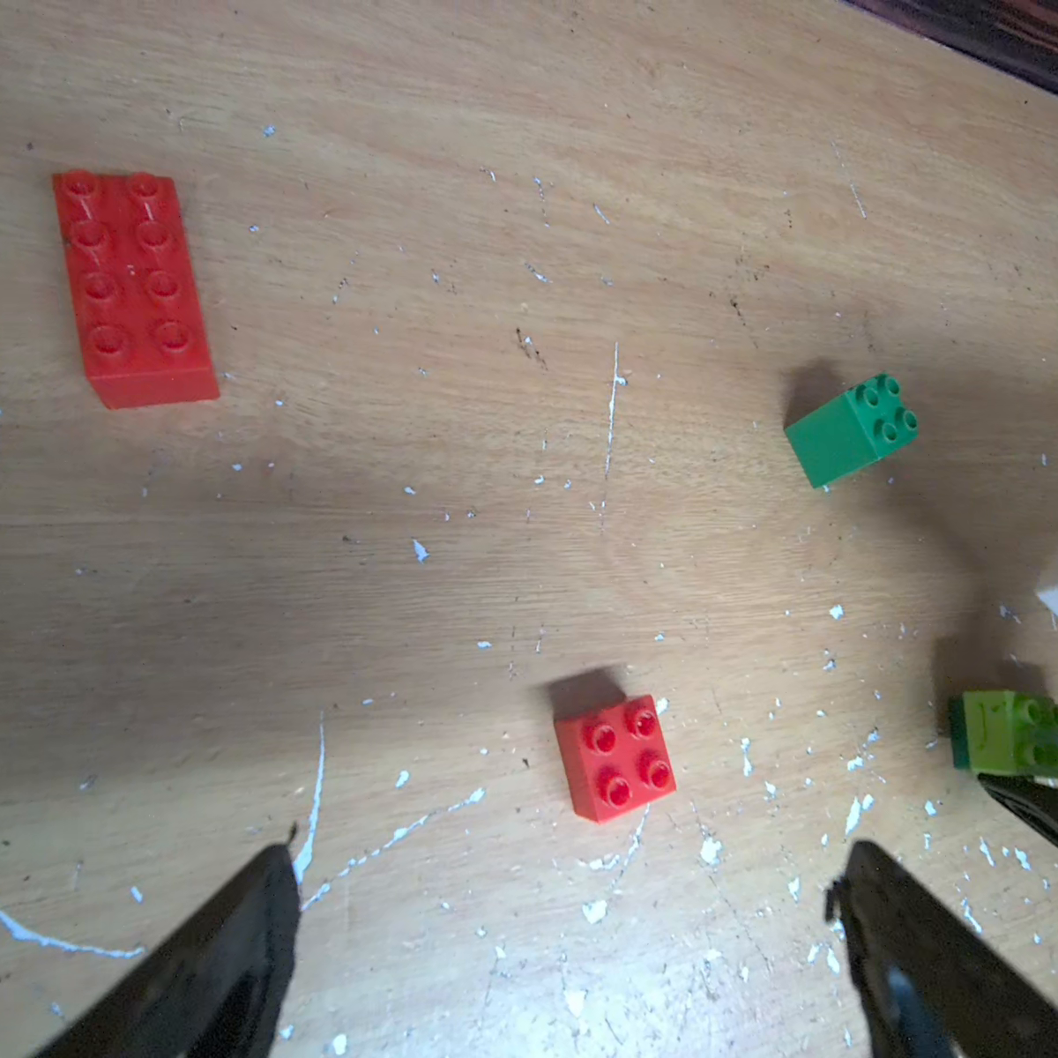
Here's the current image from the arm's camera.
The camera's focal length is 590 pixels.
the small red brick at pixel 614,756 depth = 20.1 cm.
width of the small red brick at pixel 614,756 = 3.6 cm.
